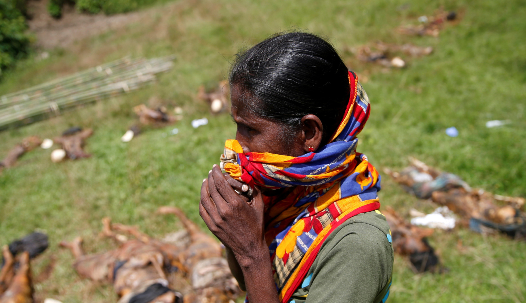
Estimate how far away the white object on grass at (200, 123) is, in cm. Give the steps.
Endpoints: (191, 125), (207, 119)
True size ≈ 37.8 cm
Size in pixels = √((207 − 191)² + (125 − 119)²) = 17 px
Focal length ≈ 300 px
Distance = focal length × true size / size in pixels = 300 × 37.8 / 17 = 667.1 cm
